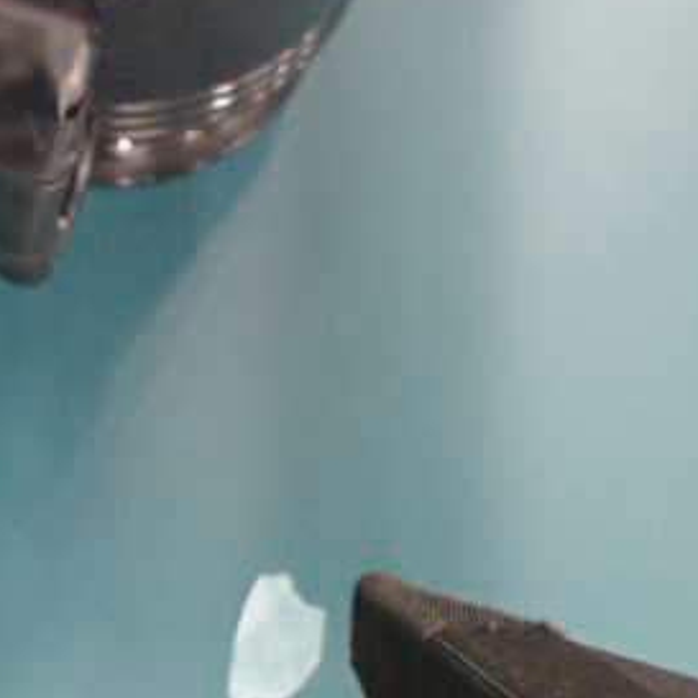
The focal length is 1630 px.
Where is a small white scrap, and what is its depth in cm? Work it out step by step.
Position in the image: (277, 635)
Edges: (237, 636), (323, 649)
Apparent size = sqrt((323 - 237)^2 + (649 - 636)^2) = 87 px
Real size: about 1.2 cm
Distance = focal length * real size / apparent size = 1630 * 1.2 / 87 = 22.5 cm
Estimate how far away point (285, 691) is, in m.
0.223
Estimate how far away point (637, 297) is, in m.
0.235
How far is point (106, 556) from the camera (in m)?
0.226
